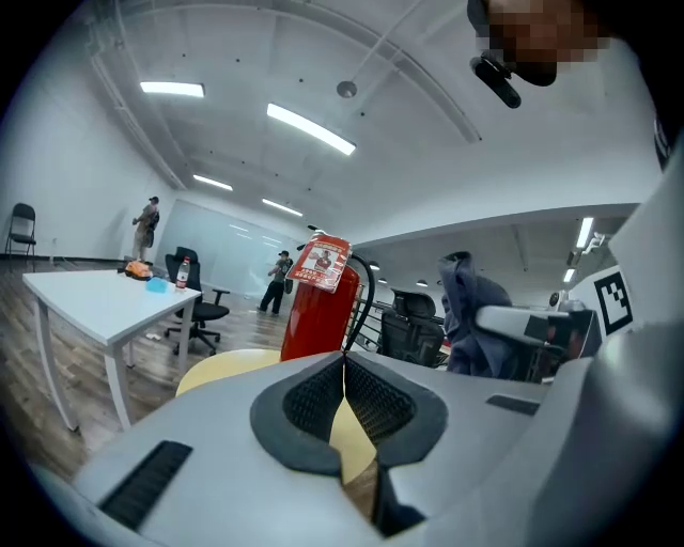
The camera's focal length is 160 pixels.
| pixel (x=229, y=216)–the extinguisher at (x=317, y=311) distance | 6.0 meters |
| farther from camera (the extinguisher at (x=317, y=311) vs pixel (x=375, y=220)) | pixel (x=375, y=220) |
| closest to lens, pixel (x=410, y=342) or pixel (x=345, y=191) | pixel (x=410, y=342) |
